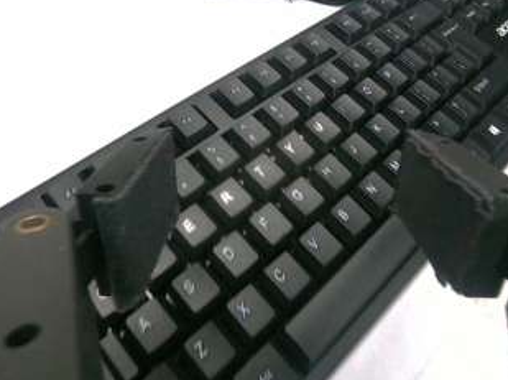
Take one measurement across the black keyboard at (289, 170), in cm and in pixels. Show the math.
Physical size ≈ 13.0 cm
Endpoints: (232, 73), (376, 319)
Size in pixels = √((376 - 232)² + (319 - 73)²) = 285 px
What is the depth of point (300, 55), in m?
0.194
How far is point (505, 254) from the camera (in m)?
0.077
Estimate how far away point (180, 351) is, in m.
0.120
